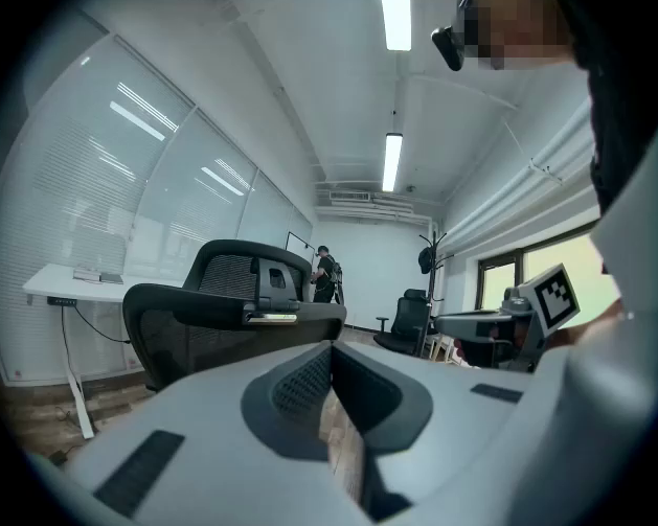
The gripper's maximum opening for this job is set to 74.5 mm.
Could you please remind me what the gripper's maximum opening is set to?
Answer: The gripper's maximum opening is set to 74.5 mm.
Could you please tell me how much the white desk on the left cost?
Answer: I can't tell from the photo.
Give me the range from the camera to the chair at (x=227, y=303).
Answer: 0.22 m.
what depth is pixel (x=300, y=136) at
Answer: 2.34 m.
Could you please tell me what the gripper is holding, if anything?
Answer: The gripper doesn't appear to be holding anything.
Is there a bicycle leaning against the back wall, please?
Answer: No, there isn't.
